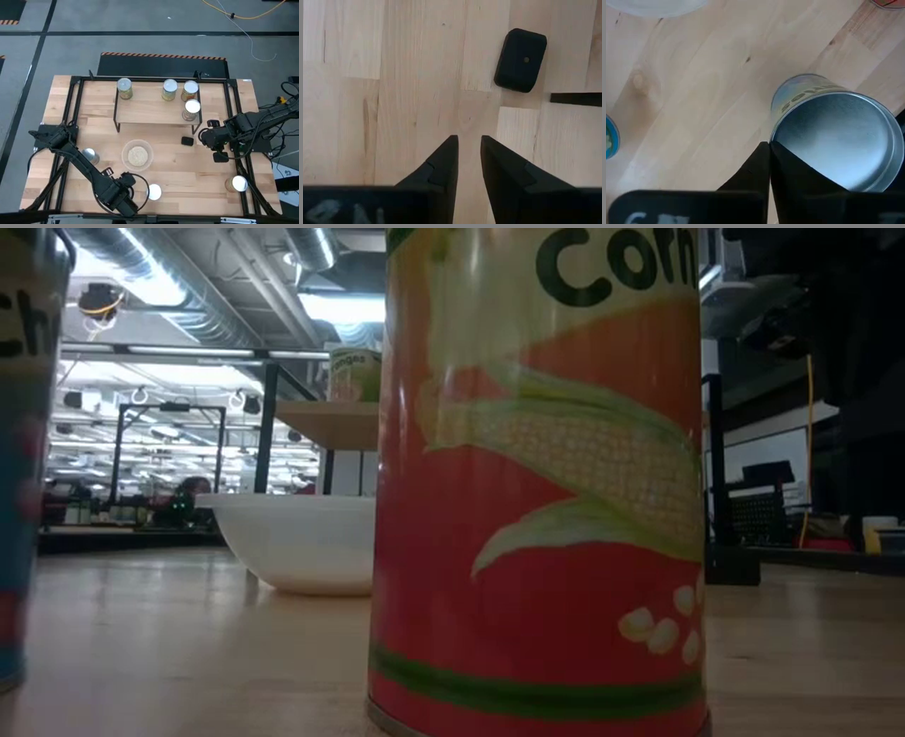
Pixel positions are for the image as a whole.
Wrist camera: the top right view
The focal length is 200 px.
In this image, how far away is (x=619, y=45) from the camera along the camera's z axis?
0.198 m

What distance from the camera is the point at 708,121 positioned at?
0.710ft

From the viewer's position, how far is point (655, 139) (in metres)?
0.226

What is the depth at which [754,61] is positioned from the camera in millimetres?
196

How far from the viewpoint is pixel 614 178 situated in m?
0.246

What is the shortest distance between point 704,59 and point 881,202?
0.190 meters

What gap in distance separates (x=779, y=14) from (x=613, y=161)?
25.2 centimetres

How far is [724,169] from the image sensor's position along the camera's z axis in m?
0.233

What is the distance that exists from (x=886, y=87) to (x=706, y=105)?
0.591 ft

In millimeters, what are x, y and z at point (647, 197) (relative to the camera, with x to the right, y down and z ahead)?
(-19, 15, 35)

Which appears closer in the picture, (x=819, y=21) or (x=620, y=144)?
(x=819, y=21)

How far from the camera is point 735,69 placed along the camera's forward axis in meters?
0.199

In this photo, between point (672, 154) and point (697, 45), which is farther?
point (672, 154)

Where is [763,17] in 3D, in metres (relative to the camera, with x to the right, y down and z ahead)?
(0.007, -0.086, 0.184)

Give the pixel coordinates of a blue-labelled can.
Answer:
(838, 146)

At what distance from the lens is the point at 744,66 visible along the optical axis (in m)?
0.198

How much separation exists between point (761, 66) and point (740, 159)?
105 mm

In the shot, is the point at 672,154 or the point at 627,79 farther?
the point at 672,154
